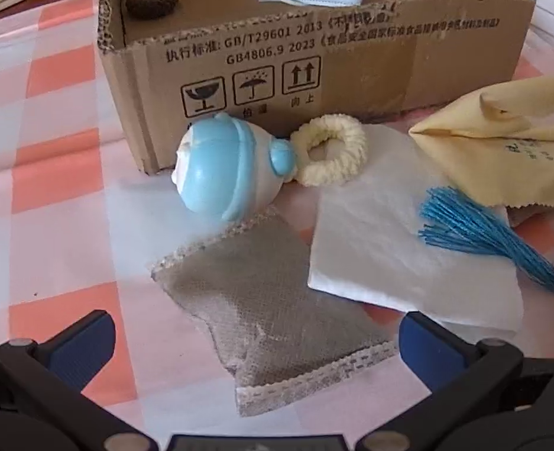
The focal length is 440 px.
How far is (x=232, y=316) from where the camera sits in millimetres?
153

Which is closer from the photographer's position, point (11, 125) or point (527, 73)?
point (11, 125)

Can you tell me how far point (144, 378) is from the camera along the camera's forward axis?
157 millimetres

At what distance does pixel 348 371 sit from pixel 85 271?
0.396 feet

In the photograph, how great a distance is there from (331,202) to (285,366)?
0.280 ft

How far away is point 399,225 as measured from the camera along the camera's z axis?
19.5cm

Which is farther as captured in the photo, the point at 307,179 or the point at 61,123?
the point at 61,123

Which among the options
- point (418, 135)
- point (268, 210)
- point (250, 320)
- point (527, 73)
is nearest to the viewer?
point (250, 320)

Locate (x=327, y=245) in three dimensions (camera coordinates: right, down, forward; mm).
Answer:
(21, 8, 185)

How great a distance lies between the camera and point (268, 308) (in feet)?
0.508

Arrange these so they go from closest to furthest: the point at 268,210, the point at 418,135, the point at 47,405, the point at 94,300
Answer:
the point at 47,405 → the point at 94,300 → the point at 268,210 → the point at 418,135

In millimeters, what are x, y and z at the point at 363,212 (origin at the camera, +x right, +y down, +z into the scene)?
(39, -6, 198)

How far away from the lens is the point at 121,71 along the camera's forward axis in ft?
0.535

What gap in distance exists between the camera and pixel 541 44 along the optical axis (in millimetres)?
323

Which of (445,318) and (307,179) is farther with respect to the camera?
(307,179)

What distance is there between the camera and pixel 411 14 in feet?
0.628

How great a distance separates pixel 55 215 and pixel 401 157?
0.587 feet

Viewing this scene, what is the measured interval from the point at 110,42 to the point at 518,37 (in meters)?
0.234

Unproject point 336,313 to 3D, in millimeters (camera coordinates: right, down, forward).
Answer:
(22, 32, 158)

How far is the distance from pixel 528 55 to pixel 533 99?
15.5 centimetres

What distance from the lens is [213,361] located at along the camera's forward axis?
163 mm

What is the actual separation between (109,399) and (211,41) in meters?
0.148

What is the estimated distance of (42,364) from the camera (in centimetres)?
8.8
